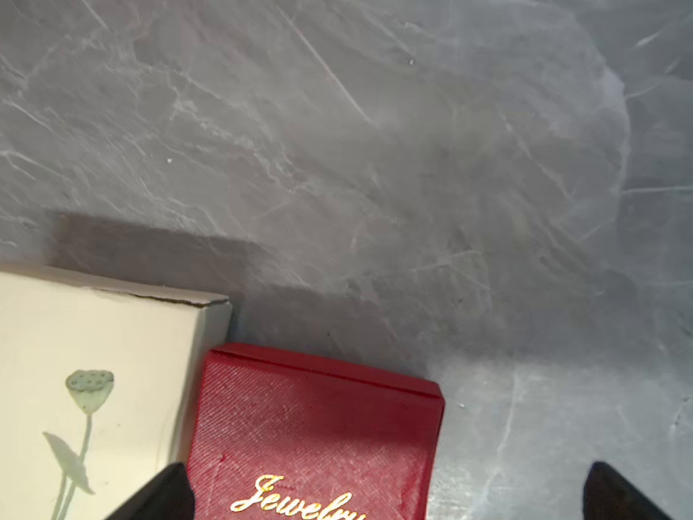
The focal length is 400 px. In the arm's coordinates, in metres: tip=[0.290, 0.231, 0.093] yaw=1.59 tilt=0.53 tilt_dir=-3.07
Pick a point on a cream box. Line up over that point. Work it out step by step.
Cream box: pixel (46, 391)
Where the gripper would land: (391, 427)
Error right in the image: about -0.118 m
Error up in the image: about 0.010 m
Image right, in the arm's axes = (cos(yaw), sin(yaw)) = (cos(1.59), sin(1.59)) = (-0.019, 1.000)
Image up, in the arm's axes = (-sin(yaw), cos(yaw)) = (-1.000, -0.019)
Move = error right * image right + error up * image up = -0.118 * (-0.019, 1.000) + 0.010 * (-1.000, -0.019) = (-0.008, -0.118) m
Target = tip + move = (0.290, 0.231) + (-0.008, -0.118) = (0.282, 0.113) m
Length of the move = sqrt((-0.008)^2 + (-0.118)^2) = 0.118 m
Lined up before the move (within 0.02 m)? 0.118 >= 0.02, so no
